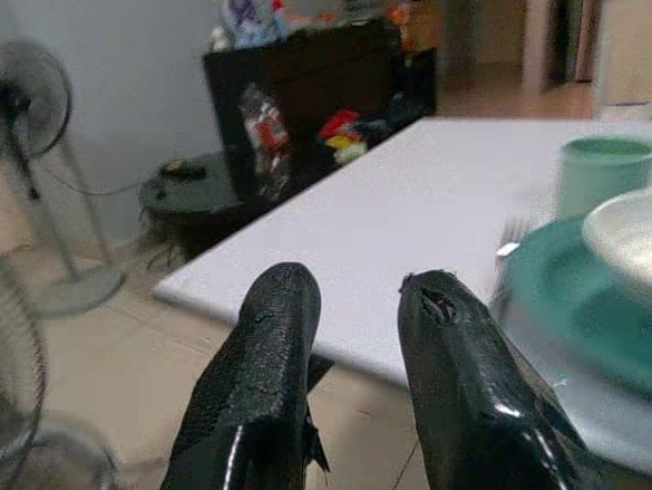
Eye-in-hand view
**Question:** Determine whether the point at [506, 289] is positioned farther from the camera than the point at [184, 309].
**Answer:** Nope.

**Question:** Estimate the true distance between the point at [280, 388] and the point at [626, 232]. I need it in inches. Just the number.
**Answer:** 13.3

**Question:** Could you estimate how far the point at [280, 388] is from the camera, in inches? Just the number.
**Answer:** 2.4

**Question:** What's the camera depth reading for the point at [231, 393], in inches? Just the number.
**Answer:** 2.4

